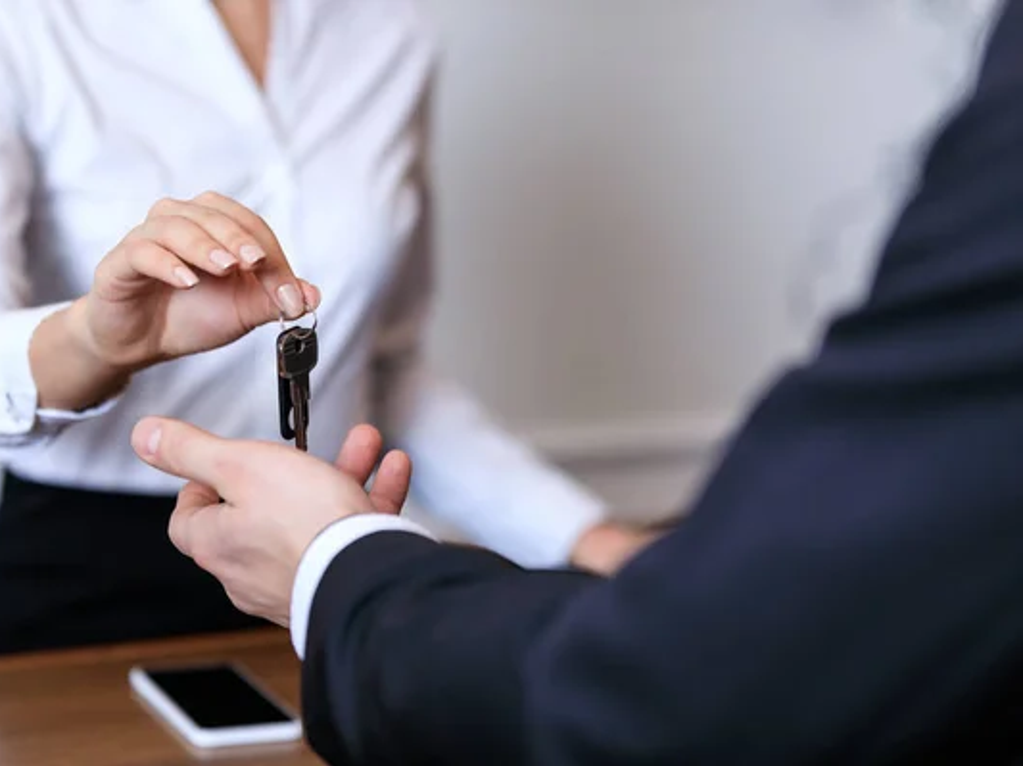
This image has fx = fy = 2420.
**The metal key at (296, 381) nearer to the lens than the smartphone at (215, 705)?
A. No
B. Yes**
B.

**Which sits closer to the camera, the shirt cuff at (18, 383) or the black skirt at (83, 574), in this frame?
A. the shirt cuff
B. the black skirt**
A.

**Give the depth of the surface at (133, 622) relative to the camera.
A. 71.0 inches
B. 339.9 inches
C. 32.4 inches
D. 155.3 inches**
A.

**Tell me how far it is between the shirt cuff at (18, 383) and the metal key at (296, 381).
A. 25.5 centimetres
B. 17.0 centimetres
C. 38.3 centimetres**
A.

